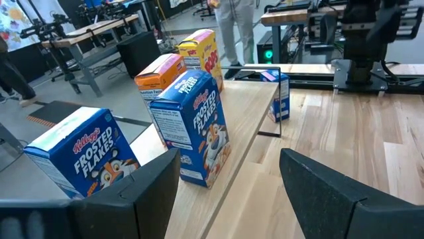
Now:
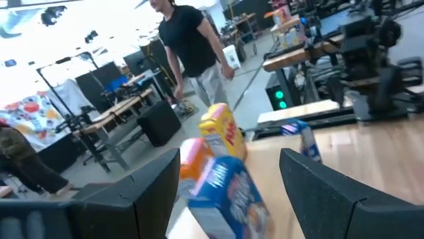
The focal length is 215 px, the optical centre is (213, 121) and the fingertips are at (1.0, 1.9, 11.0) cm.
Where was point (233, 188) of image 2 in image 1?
[199, 100]
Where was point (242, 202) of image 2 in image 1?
[205, 116]
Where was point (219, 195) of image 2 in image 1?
[183, 99]
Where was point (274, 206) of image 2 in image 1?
[234, 136]
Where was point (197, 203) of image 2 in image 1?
[159, 104]
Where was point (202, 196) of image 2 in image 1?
[166, 100]
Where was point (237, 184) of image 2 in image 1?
[204, 98]
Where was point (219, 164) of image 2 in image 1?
[192, 77]
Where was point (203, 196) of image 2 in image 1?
[167, 100]
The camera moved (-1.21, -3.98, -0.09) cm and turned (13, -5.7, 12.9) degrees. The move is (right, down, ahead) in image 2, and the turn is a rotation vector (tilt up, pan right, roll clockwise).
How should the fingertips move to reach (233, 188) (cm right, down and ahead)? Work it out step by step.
Same point in image 1: (199, 100)
Lens distortion: small
With the camera's turn undone = (199, 100) rotated by (-13, 5.7, -12.9) degrees = (221, 150)
Parallax in y = 150 - 188 = -38 px
Pixels from centre = 150 - 121 = 29 px
Depth = (focal length * move down - pixels from centre * move ahead) / parallax = (215 * (-3.98) - 29 * (-0.09)) / (-38) = (-855.7 - (-2.61)) / (-38) = -853.09 / (-38) = 22.4 cm
Right of the camera = (x - centre x) * depth / focal length = (233 - 213) * 22.4 / 215 = 2.1 cm
Down from the camera = (y - centre y) * depth / focal length = (188 - 121) * 22.4 / 215 = 7.0 cm
Offset = (right, down, depth) - fingertips = (2.1, 7.0, 22.4) - (1.0, 1.9, 11.0) = (1.1, 5.1, 11.4) cm
Is that point where the fingertips would close? no
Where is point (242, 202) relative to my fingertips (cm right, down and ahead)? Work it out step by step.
Same point in image 1: (205, 116)
Lens distortion: small
With the camera's turn undone = (205, 116) rotated by (-13, 5.7, -12.9) degrees = (231, 165)
Parallax in y = 165 - 202 = -37 px
Pixels from centre = 165 - 121 = 44 px
Depth = (focal length * move down - pixels from centre * move ahead) / parallax = (215 * (-3.98) - 44 * (-0.09)) / (-37) = (-855.7 - (-3.96)) / (-37) = -851.74 / (-37) = 23.0 cm
Right of the camera = (x - centre x) * depth / focal length = (242 - 213) * 23.0 / 215 = 3.1 cm
Down from the camera = (y - centre y) * depth / focal length = (202 - 121) * 23.0 / 215 = 8.7 cm
Offset = (right, down, depth) - fingertips = (3.1, 8.7, 23.0) - (1.0, 1.9, 11.0) = (2.1, 6.8, 12.0) cm
Is that point where the fingertips would close? no
